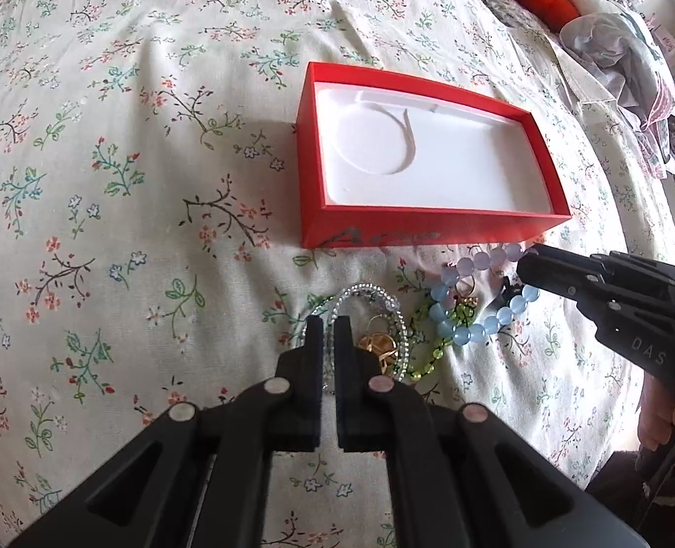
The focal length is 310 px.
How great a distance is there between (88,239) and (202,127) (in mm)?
99

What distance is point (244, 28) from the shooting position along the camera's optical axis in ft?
0.677

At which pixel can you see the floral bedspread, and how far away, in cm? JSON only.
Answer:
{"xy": [92, 184], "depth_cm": 13.5}

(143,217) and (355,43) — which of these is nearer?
(143,217)

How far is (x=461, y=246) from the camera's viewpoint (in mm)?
198

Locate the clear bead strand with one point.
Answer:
(370,291)

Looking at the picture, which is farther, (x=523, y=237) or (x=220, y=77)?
(x=523, y=237)

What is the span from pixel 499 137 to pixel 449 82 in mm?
105

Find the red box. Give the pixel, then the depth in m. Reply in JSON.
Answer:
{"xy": [414, 229], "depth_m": 0.154}

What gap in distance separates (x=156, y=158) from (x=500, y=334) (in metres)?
0.253

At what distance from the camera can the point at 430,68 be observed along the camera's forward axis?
0.776 ft

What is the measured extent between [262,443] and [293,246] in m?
0.120

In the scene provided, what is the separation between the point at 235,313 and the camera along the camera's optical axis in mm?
149

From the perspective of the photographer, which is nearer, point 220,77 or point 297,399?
point 297,399

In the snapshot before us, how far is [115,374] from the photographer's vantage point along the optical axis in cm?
12.1

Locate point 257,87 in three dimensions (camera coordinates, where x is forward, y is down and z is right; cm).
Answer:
(18.0, -13.0, -5.5)

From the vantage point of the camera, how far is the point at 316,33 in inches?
8.49

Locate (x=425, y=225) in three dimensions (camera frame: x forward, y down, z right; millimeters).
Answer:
(150, -24, 45)

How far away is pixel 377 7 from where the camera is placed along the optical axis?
262 millimetres

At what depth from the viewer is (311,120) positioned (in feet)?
0.441
